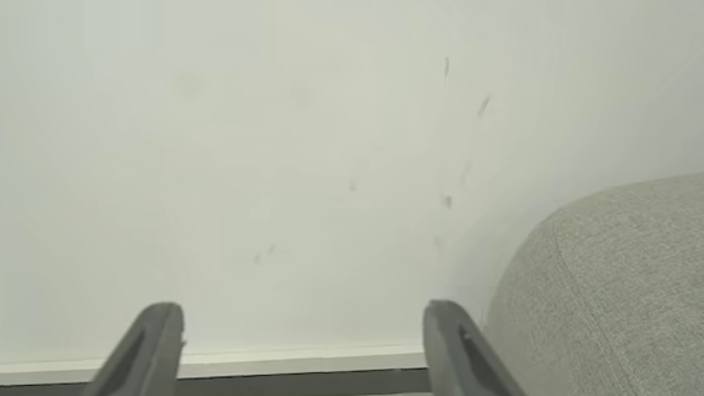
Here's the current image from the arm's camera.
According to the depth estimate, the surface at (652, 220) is 38 cm from the camera.
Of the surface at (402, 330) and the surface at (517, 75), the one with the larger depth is the surface at (402, 330).
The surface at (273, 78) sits 53 cm from the camera.
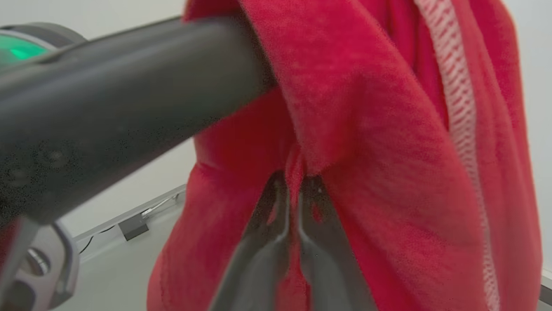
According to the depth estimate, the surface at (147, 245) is 82 cm from the camera.
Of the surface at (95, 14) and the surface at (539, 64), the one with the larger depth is the surface at (95, 14).
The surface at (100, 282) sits 74 cm from the camera.
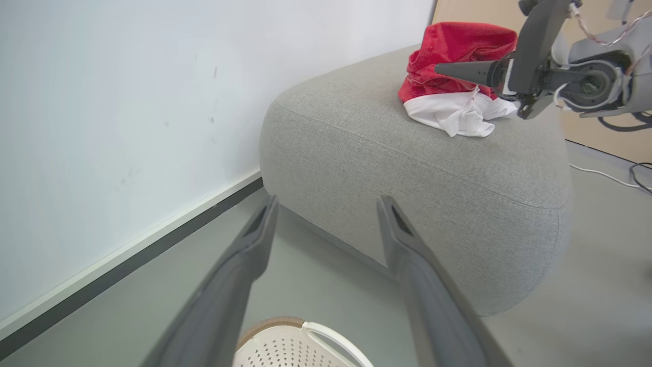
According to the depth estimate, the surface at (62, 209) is 37 cm from the camera.
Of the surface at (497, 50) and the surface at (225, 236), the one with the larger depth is the surface at (225, 236).
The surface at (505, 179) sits 32 cm from the camera.
